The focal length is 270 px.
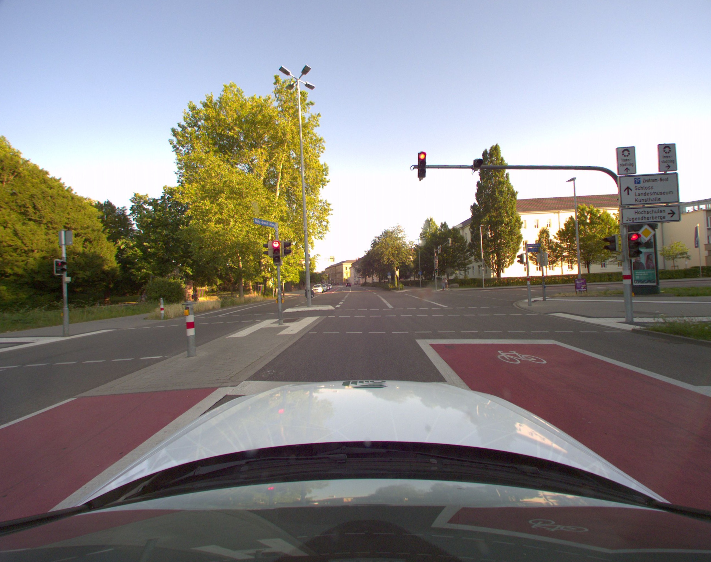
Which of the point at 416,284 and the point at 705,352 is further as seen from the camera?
the point at 416,284

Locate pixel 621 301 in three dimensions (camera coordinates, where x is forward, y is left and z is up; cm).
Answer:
(1433, -1408, -115)

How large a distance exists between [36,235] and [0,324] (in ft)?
58.5

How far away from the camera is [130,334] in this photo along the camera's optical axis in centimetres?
1067

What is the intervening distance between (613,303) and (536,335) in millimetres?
10660

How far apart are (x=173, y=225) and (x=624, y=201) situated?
49.6 meters

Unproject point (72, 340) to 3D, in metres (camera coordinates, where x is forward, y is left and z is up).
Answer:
(10.11, 10.94, -2.28)

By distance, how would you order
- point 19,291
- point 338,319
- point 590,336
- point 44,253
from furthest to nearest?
point 44,253 → point 19,291 → point 338,319 → point 590,336

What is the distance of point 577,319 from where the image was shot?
32.7 ft

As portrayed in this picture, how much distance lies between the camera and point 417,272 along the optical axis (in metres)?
53.5

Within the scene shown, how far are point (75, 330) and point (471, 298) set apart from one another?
23358 mm

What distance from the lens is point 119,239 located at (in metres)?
39.3

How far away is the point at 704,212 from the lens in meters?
45.0

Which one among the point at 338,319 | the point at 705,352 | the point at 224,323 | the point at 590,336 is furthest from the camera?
the point at 224,323

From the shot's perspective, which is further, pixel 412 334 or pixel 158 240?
pixel 158 240

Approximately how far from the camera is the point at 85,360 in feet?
21.4

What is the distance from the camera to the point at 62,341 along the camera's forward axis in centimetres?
1019

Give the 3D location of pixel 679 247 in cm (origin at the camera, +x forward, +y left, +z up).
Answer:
(4871, -5847, 573)

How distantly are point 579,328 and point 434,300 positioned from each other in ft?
40.1

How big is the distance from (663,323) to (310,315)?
1209cm

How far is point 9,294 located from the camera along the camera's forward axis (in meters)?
23.4

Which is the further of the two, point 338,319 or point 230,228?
point 230,228

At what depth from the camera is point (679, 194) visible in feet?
28.8
